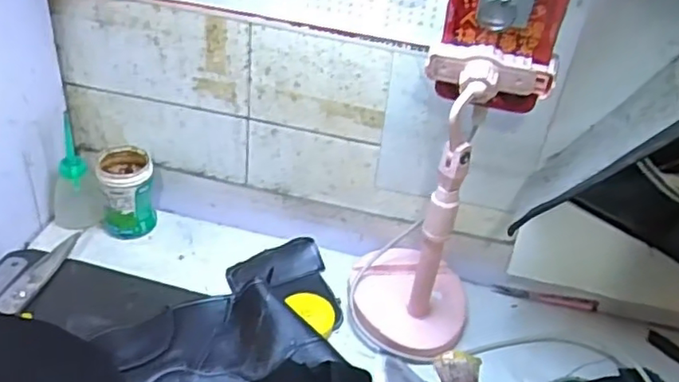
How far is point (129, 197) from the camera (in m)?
0.607
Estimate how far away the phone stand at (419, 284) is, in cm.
52.8
